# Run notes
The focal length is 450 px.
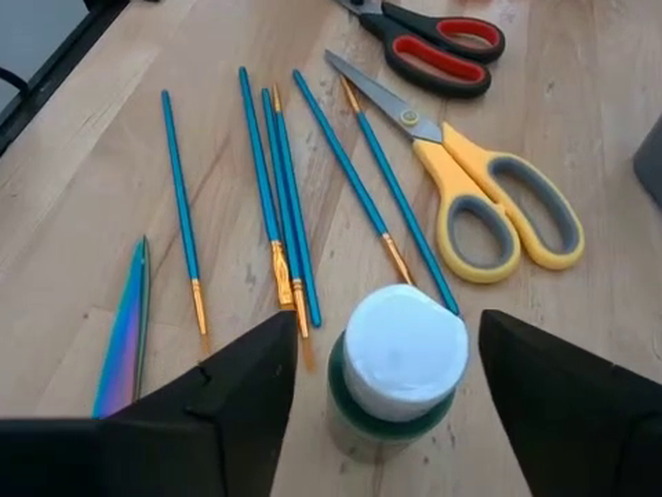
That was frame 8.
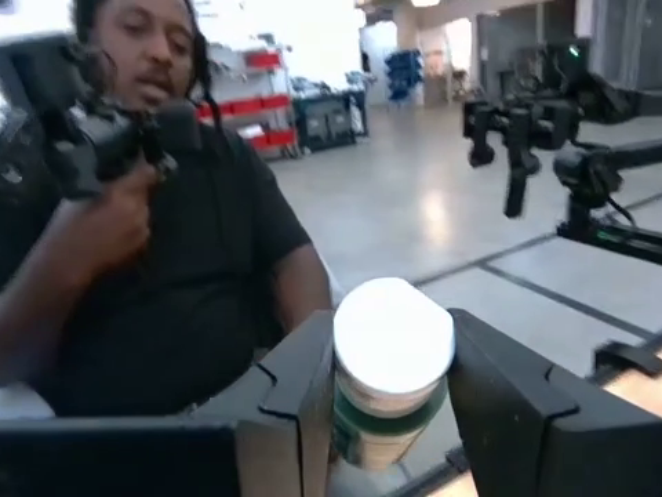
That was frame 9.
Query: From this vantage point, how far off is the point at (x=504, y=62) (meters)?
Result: 5.450 m
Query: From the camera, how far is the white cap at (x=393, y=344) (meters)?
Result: 0.095 m
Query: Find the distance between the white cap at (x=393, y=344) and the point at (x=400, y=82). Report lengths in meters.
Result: 6.079 m
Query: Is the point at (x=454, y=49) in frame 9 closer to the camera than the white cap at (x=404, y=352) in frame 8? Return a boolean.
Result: false
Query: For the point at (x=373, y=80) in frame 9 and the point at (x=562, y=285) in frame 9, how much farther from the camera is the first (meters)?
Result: 3.303 m
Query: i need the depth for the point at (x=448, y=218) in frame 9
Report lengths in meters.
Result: 3.485 m
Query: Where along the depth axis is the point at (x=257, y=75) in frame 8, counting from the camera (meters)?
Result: 0.282 m
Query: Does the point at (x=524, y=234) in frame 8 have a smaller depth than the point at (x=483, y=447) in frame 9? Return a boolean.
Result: false
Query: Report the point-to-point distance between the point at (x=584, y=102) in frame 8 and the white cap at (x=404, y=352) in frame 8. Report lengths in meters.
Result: 0.258 m
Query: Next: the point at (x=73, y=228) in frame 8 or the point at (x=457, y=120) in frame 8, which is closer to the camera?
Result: the point at (x=73, y=228) in frame 8
